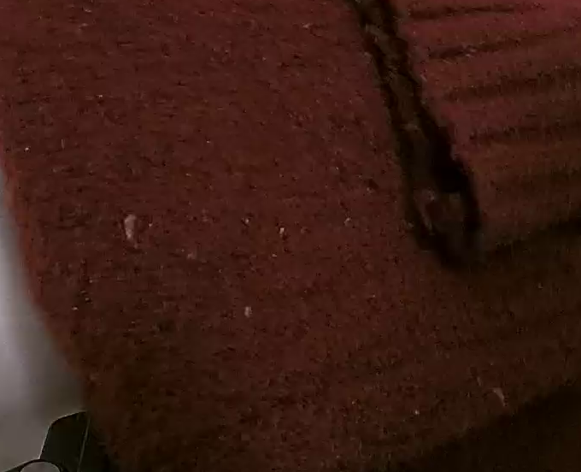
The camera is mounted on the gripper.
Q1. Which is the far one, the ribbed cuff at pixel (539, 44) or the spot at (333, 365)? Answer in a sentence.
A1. The ribbed cuff at pixel (539, 44) sits farther back.

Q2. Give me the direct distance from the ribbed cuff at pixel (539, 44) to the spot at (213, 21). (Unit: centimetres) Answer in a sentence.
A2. It comes to 7.9 centimeters.

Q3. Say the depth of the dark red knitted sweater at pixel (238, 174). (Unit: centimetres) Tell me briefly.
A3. 9.5 centimeters from the camera.

